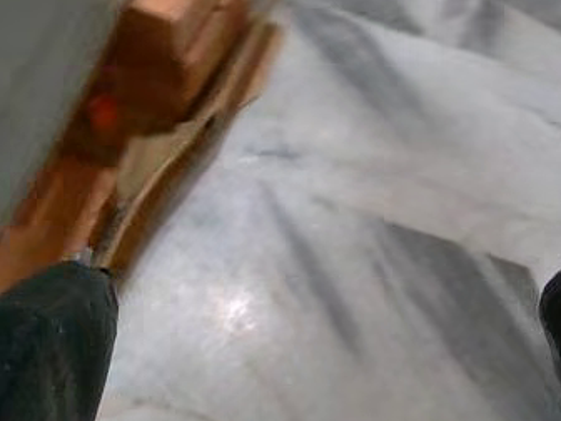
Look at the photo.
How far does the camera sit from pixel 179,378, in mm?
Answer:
759 millimetres.
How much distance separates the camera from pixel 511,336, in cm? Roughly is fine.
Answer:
83 centimetres.
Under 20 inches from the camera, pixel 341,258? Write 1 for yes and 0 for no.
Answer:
0
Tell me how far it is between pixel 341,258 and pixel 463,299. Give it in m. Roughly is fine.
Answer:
0.16 metres.
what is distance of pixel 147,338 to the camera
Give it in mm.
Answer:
777 millimetres.
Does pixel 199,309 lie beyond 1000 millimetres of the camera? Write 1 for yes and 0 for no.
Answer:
0
